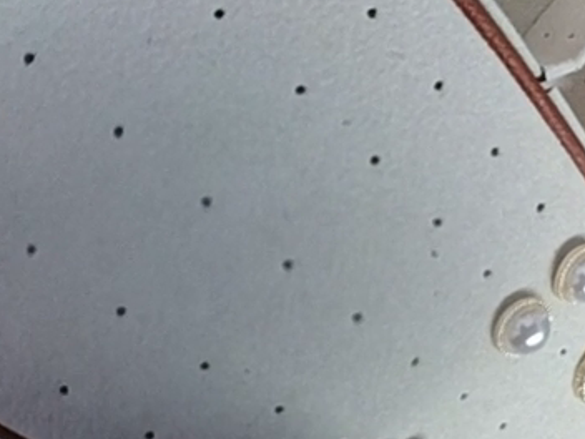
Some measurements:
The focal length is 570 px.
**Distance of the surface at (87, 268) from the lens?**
7.0 cm

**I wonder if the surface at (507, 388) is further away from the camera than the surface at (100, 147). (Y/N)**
Y

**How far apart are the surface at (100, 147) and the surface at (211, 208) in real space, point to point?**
1.6 cm

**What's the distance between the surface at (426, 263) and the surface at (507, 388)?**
3.4 cm

